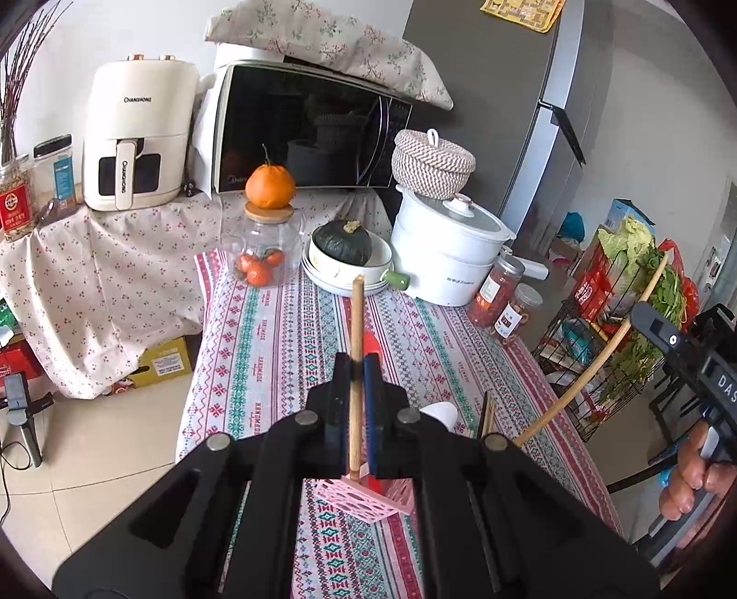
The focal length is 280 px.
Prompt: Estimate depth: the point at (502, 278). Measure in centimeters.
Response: 46.9 centimeters

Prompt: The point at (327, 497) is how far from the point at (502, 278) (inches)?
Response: 17.6 inches

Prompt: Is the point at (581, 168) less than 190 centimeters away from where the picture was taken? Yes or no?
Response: yes

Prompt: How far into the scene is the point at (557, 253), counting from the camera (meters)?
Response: 2.181 meters

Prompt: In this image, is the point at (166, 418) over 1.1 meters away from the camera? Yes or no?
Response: no

